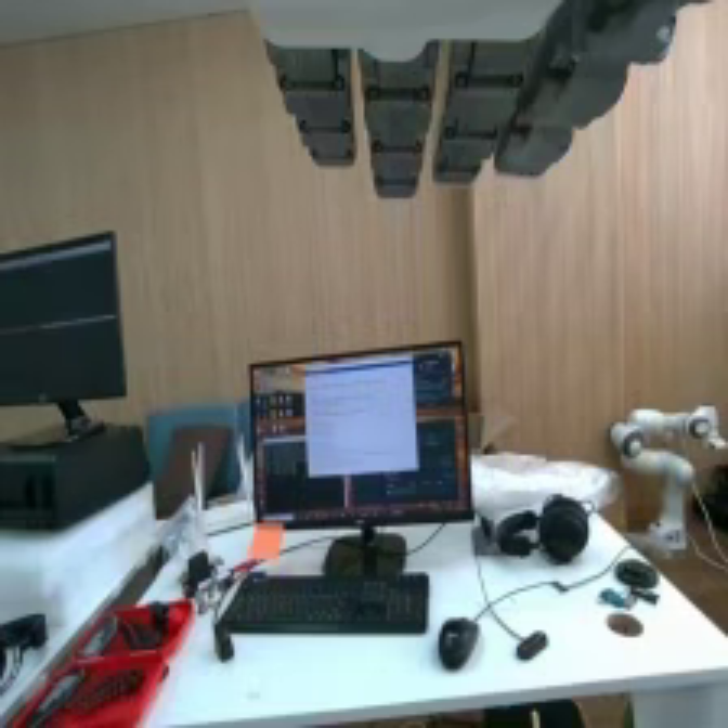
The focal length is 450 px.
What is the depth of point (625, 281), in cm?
255.6
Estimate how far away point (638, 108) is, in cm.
249.2
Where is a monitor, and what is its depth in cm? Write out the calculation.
Pixel: (365, 440)
Edge pixels: (255, 454), (466, 444)
Size in the image = √((466 − 255)² + (454 − 444)²) = 211 px
Real size ≈ 53.1 cm
Distance = focal length × real size / size in the image = 450 × 53.1 / 211 = 113.2 cm
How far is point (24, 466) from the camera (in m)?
1.06
